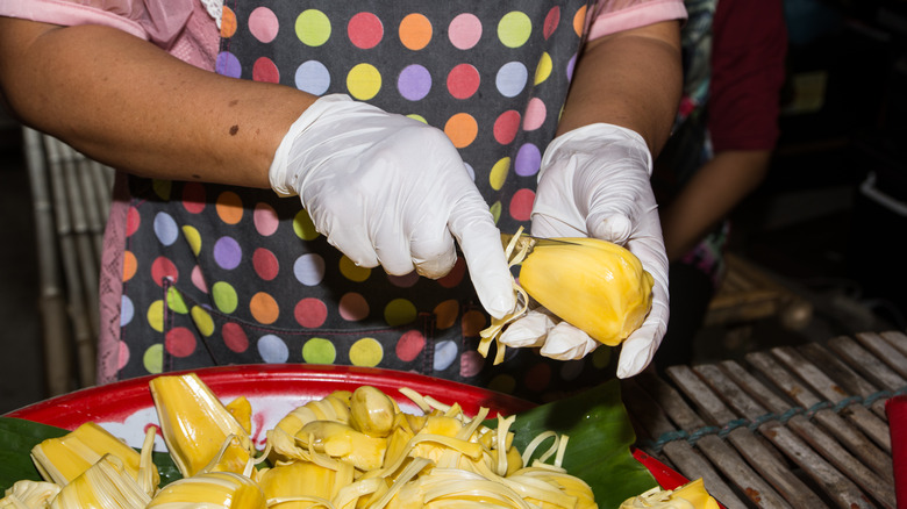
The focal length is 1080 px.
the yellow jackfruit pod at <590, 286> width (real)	5 cm
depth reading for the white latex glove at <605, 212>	70 cm
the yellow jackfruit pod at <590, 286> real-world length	8 cm
